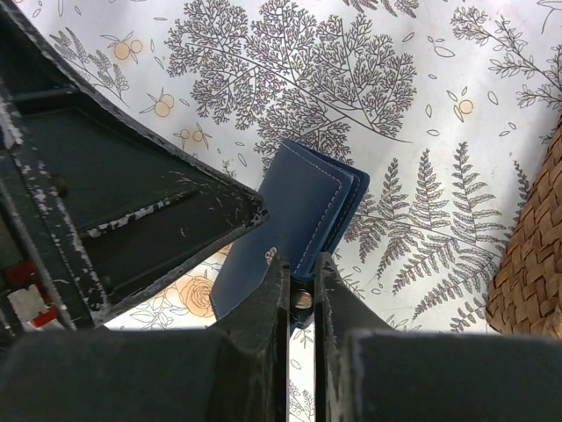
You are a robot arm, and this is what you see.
depth order the surface at 227,66 vs the surface at 318,173 - farther ... surface at 227,66
the surface at 392,157 distance to camera (mm) ... 210
sensor-to-surface at 168,107 distance (mm) ... 245
true distance the surface at 318,173 to the surface at 168,107 (mm) ... 130
point-to-point distance the surface at 306,117–the surface at 392,157 (mm) ... 55
the surface at 172,200 range from camera (mm) ... 134
